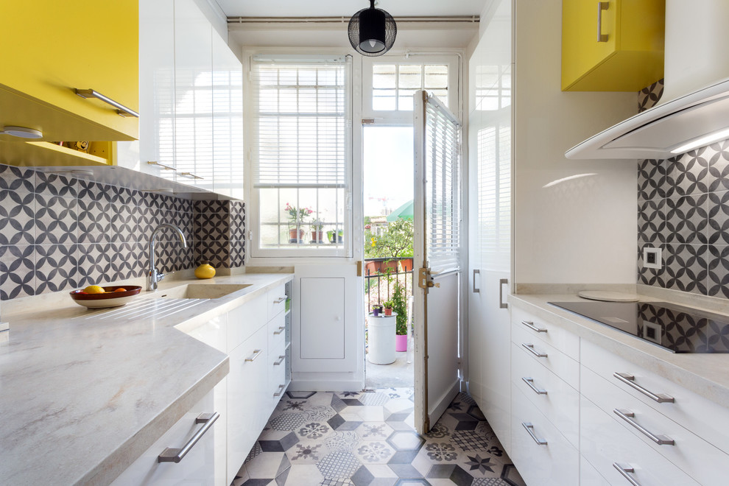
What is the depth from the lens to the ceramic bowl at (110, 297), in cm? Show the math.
Edges: (71, 297), (141, 290)
Real span across the line of sight ≈ 27.5 cm
Span in the image = √((141 - 71)² + (297 - 290)²) = 70 px
Focal length ≈ 340 px
Depth = focal length × real span / span in the image = 340 × 27.5 / 70 = 133.6 cm
